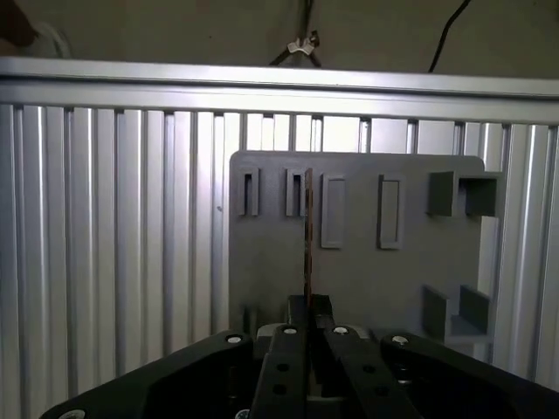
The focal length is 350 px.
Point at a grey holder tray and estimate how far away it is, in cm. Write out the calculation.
Pixel: (398, 216)
Opposite edges: (229, 243), (478, 250)
Size in the image = sqrt((478 - 229)^2 + (250 - 243)^2) = 249 px
Real size: about 20.6 cm
Depth = focal length * real size / size in the image = 350 * 20.6 / 249 = 29.0 cm
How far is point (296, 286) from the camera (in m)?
0.280
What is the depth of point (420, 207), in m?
0.279
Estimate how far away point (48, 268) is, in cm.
28.2
